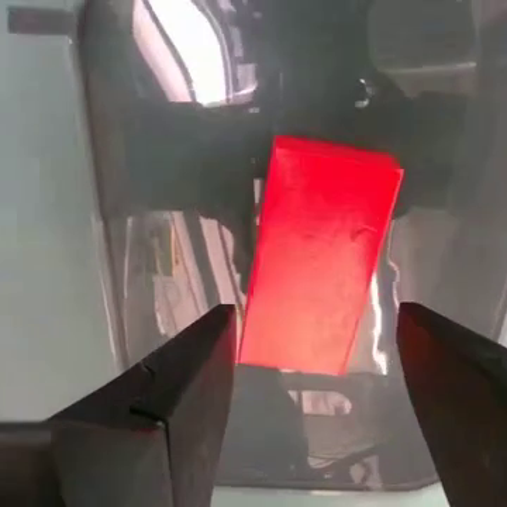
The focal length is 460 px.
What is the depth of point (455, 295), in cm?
13.9
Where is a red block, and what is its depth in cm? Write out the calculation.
Location: (317, 258)
Opposite edges: (257, 247), (376, 268)
Span in pixels = √((376 − 257)² + (268 − 247)²) = 121 px
Actual span ≈ 3.0 cm
Distance = focal length × actual span ÷ span in pixels = 460 × 3.0 ÷ 121 = 11.4 cm
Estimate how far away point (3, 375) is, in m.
0.154
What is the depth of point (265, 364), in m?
0.126
